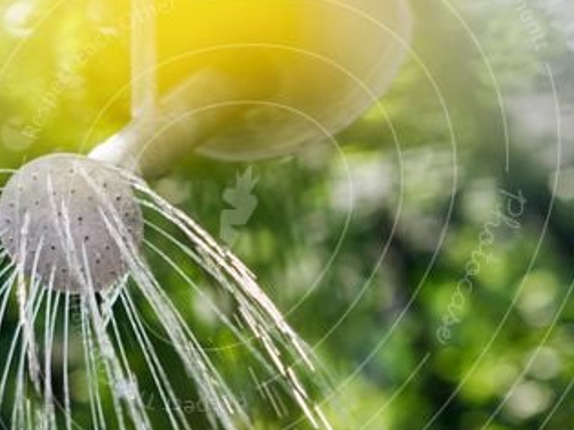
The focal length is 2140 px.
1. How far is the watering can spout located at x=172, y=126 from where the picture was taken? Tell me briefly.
Along the camera's viewing axis, the watering can spout located at x=172, y=126 is 116 cm out.
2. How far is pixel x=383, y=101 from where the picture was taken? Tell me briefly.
Along the camera's viewing axis, pixel x=383, y=101 is 126 cm out.
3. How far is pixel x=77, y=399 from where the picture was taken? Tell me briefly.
Along the camera's viewing axis, pixel x=77, y=399 is 129 cm out.
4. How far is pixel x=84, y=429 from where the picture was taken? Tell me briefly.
Along the camera's viewing axis, pixel x=84, y=429 is 129 cm out.
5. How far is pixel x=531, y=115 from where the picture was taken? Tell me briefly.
Along the camera's viewing axis, pixel x=531, y=115 is 131 cm out.
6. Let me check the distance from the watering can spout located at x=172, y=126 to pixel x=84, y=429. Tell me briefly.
The estimated distance from pixel x=84, y=429 to the watering can spout located at x=172, y=126 is 22 cm.
